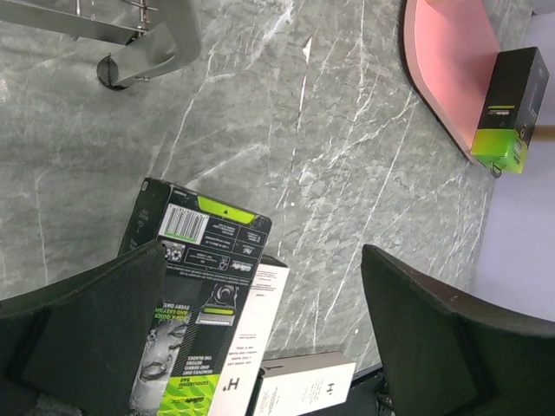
Prompt: In the picture, is the black-and-lime box at (214,240) further left or further right than the white box at (309,383)?
Response: left

Prompt: Relative to where the white box at (309,383) is in the frame, is the black-and-lime box at (214,240) up or down?
Response: up

Prompt: Is 3 inches forward too short, in the sense that the gripper's fingertips would stop short of the black-and-lime box at (214,240)?
Response: no

Prompt: Is the white box at (309,383) farther from or closer to the camera than the black-and-lime box at (214,240)? State which.
Response: farther

